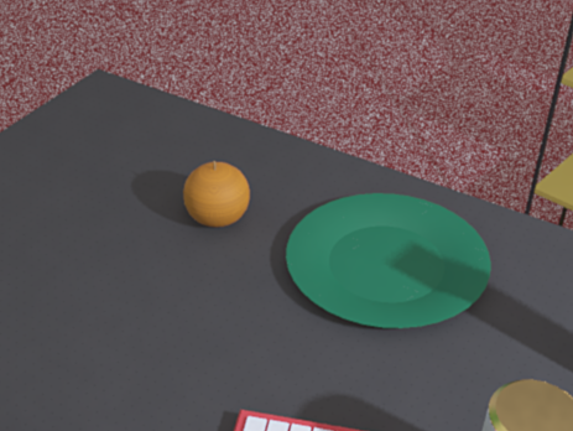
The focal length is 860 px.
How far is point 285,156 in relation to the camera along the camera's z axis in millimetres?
1050

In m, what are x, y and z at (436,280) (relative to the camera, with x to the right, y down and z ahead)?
(0.151, 0.066, 0.873)

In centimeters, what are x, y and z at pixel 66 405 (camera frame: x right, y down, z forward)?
(-19.6, 16.9, 75.0)

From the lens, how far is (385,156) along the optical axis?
2.421 meters

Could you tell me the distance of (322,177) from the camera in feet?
3.334

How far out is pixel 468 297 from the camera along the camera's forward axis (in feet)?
2.754

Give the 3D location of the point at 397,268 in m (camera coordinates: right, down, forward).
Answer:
(0.115, 0.054, 0.887)

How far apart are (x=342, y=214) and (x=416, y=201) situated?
0.085 meters

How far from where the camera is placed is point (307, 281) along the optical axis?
2.814 ft

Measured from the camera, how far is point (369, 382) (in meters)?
0.773

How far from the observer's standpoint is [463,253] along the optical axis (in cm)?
89.5

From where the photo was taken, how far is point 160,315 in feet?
2.750

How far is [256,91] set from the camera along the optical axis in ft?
8.853
